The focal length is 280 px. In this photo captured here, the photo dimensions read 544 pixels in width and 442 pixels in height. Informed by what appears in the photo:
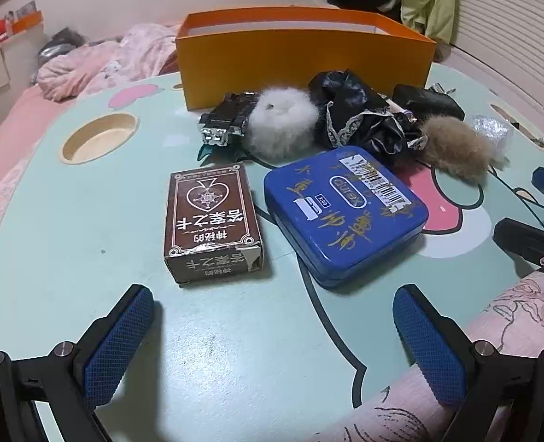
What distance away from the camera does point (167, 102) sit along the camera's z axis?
0.800 ft

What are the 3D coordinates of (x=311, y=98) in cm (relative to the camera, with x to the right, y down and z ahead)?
(2.6, -8.1, 17.7)

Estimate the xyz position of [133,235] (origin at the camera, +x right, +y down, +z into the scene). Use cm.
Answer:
(-7.4, 0.9, 14.1)

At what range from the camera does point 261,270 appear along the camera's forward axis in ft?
0.425

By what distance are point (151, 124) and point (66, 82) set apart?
82.8 centimetres

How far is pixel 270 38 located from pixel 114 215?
6.69 inches

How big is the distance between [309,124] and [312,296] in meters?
0.106

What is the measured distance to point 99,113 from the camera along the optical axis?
23.9 centimetres

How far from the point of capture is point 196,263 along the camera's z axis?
116 millimetres

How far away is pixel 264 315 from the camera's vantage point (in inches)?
4.52

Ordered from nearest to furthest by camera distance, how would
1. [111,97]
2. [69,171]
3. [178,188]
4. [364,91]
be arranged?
1. [178,188]
2. [364,91]
3. [69,171]
4. [111,97]

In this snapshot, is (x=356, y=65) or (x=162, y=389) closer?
(x=162, y=389)

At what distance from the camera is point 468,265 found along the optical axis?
0.127 m

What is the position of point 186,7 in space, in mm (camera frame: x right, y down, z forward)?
(-408, -995, 1021)

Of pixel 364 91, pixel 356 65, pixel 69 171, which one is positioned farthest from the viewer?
pixel 356 65

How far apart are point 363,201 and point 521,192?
0.546 ft

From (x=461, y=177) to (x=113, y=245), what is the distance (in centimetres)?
23.0

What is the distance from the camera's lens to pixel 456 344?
6.6 cm

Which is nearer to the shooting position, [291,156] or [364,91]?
[364,91]

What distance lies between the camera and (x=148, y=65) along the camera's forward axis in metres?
0.589

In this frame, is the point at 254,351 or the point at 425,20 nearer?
the point at 254,351

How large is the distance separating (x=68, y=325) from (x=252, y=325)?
0.295 feet

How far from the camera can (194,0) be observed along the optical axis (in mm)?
1004
